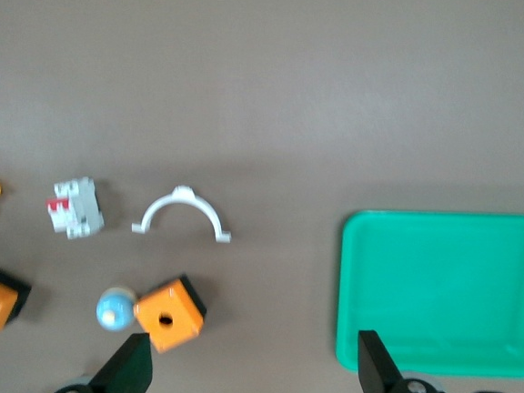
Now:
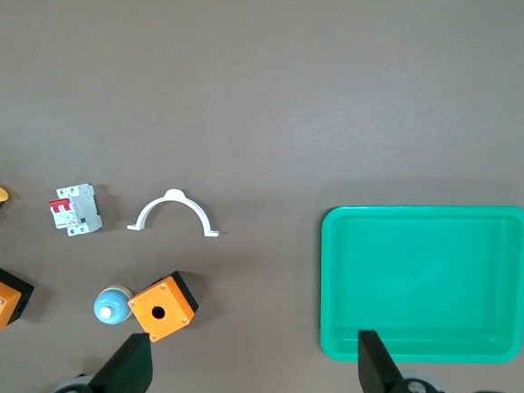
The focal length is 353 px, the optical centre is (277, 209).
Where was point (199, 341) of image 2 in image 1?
[207, 346]
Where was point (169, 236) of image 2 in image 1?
[177, 237]
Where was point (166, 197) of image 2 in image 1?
[173, 196]
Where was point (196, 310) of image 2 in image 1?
[204, 316]
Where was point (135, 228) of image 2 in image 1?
[140, 228]
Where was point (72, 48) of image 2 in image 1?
[68, 26]
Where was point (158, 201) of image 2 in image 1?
[165, 201]
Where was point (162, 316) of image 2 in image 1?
[169, 322]
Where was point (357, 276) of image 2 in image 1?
[376, 283]
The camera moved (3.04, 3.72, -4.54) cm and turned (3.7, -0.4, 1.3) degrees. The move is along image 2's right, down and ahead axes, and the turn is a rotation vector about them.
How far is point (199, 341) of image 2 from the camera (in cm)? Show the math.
Match in image 1: (207, 346)
Lens distortion: small
Corrected for the turn = (207, 346) rotated by (-3.7, 0.4, -1.3) degrees = (211, 374)
Parallax in y = 374 − 341 = 33 px
Pixels from centre = 374 − 209 = 165 px
Depth = (focal length × move down − pixels from centre × move ahead) ÷ parallax = (353 × 3.72 − 165 × (-4.54)) ÷ 33 = (1313.16 − (-749.1)) ÷ 33 = 2062.26 ÷ 33 = 62.5 cm
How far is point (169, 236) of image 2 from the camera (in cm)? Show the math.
Match in image 1: (177, 237)
Lens distortion: small
Corrected for the turn = (177, 237) rotated by (-3.7, 0.4, -1.3) degrees = (180, 262)
Parallax in y = 262 − 236 = 26 px
Pixels from centre = 262 − 209 = 53 px
Depth = (focal length × move down − pixels from centre × move ahead) ÷ parallax = (353 × 3.72 − 53 × (-4.54)) ÷ 26 = (1313.16 − (-240.62)) ÷ 26 = 1553.78 ÷ 26 = 59.8 cm
